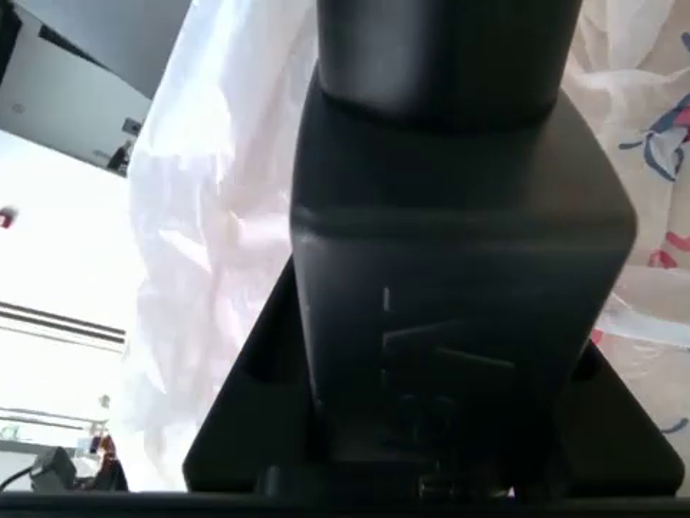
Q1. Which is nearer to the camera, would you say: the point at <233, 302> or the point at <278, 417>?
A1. point at <278, 417>

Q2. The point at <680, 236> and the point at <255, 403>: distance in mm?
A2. 160

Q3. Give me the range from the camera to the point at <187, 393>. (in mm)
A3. 206

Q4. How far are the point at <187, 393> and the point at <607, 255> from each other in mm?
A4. 193

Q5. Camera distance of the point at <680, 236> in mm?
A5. 158

